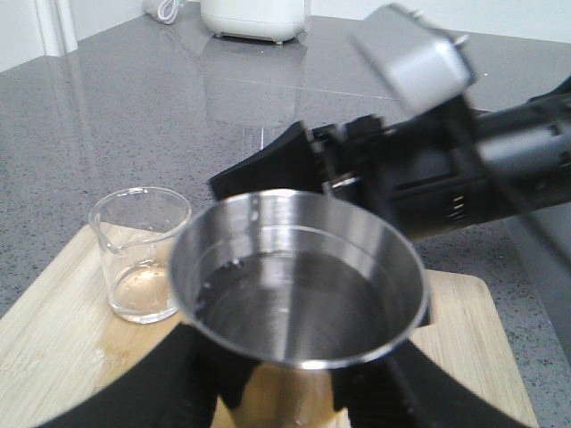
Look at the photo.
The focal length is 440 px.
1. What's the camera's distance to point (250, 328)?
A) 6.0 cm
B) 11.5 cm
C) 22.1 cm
B
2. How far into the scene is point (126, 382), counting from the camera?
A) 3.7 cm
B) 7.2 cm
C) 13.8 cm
B
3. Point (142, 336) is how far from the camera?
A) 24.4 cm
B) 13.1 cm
A
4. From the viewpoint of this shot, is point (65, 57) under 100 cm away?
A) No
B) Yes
B
